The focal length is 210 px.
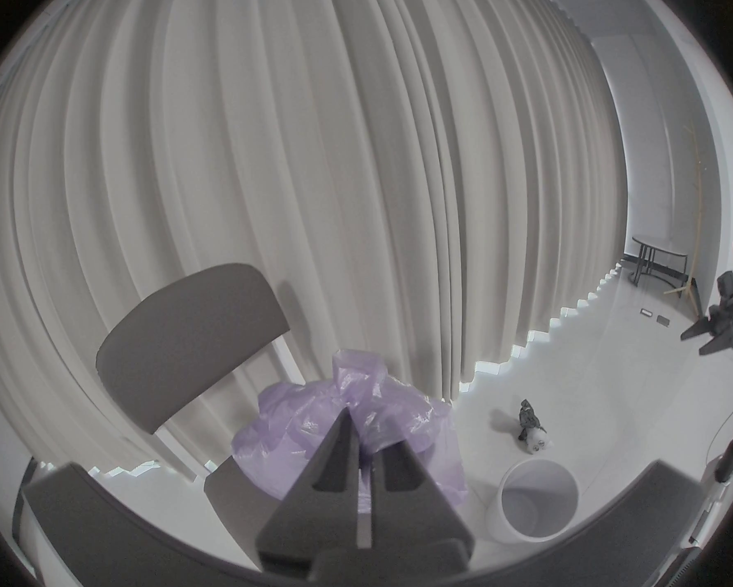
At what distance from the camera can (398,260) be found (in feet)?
2.20

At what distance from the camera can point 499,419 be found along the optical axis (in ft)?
2.39

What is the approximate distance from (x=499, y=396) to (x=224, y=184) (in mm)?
1285

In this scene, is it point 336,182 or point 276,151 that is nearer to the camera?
point 276,151

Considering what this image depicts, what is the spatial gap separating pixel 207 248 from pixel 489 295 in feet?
3.29

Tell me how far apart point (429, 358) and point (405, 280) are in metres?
0.30

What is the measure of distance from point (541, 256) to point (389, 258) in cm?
80.5

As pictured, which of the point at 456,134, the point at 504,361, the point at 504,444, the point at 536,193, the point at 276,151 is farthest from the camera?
the point at 504,361

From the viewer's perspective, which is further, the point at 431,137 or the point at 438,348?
the point at 438,348

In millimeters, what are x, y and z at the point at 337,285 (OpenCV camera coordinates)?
(-82, -23, 595)

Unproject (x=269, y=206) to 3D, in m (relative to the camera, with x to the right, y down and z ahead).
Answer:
(-0.237, -0.215, 0.475)

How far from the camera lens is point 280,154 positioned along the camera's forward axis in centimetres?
40.3

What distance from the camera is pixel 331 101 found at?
421 mm

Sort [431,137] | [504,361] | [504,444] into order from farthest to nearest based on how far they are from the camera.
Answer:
[504,361] → [504,444] → [431,137]

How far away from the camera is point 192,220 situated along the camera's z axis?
389mm

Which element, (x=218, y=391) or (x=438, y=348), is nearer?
(x=218, y=391)

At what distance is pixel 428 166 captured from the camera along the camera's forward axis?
515mm

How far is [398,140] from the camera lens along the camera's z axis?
492mm

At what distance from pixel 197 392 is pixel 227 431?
1.310 feet

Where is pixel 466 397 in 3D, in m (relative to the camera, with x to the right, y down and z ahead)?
(0.469, 0.481, 0.881)

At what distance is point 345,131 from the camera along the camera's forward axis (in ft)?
1.47

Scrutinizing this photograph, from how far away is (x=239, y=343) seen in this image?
398mm

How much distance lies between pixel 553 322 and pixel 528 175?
101.5cm
